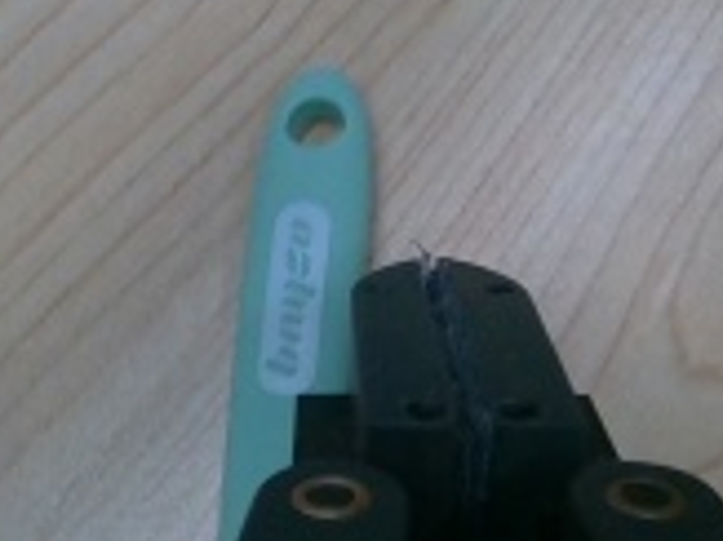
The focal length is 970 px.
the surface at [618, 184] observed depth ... 12.6 cm
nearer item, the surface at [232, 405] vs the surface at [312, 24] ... The surface at [232, 405]
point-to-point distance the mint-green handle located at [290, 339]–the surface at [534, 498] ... 4.6 cm
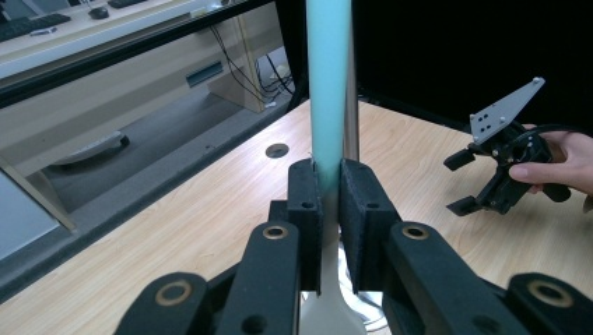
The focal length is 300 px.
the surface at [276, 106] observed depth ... 192.1 cm
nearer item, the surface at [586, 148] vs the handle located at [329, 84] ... The handle located at [329, 84]
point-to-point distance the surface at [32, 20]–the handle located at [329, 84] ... 186.8 cm
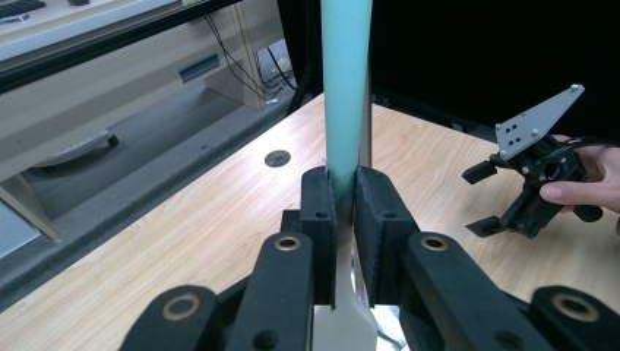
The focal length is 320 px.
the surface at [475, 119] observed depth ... 92.9 cm
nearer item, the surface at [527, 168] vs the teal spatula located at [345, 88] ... The teal spatula located at [345, 88]
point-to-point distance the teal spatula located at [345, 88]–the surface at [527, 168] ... 32.2 cm
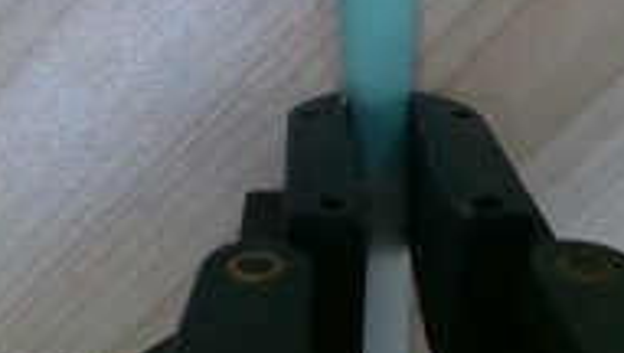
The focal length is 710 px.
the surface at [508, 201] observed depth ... 7.4 cm
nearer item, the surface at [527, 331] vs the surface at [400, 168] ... The surface at [527, 331]
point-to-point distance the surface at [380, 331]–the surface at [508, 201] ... 3.7 cm
